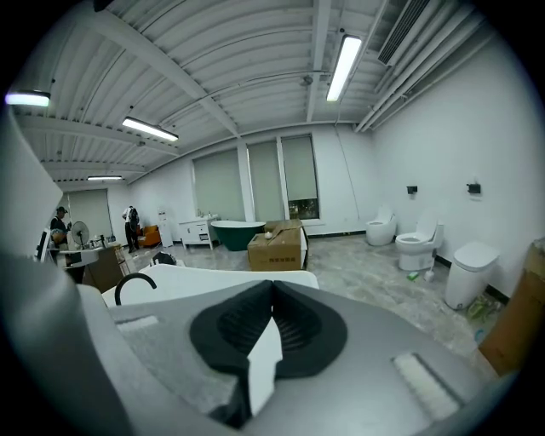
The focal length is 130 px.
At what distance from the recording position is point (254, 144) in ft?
10.286

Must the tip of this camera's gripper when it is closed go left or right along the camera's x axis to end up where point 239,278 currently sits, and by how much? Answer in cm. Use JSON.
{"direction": "left", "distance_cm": 22.6}

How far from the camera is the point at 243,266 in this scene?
208.3 centimetres

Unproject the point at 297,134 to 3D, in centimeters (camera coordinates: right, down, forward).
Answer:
(60.3, -201.7, 285.2)

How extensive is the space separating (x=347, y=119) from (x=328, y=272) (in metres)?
3.283

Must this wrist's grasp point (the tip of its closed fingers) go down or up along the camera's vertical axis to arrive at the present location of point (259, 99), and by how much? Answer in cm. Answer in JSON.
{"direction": "up", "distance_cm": 221.7}

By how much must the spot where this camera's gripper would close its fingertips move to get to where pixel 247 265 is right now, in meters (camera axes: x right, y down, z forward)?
(-0.435, 0.783, 1.994)

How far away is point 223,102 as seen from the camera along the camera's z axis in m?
1.796

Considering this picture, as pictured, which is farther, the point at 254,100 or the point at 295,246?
the point at 254,100

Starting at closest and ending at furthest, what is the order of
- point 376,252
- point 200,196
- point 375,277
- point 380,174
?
point 375,277, point 376,252, point 380,174, point 200,196

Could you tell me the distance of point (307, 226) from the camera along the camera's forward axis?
3.099m

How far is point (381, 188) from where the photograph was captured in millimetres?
2531

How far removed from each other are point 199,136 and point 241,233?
106.66 inches

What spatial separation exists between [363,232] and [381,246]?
862 millimetres

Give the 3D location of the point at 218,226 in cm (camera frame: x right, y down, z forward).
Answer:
(-126.8, 22.4, 284.3)

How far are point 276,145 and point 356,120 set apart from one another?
2.072 m

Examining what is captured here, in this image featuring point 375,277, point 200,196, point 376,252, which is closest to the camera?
point 375,277

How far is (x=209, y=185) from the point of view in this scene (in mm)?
3391

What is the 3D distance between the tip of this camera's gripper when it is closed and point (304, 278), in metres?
0.762

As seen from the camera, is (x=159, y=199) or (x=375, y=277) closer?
(x=375, y=277)

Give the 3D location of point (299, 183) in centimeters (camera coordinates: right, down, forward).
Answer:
(64.5, -81.6, 310.2)

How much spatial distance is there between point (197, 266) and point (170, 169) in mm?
3349

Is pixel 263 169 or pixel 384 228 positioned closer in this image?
pixel 384 228

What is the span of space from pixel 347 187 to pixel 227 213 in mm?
3150

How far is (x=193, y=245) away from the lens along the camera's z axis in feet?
11.178

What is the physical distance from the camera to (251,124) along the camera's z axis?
2.716m

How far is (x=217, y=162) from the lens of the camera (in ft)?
10.750
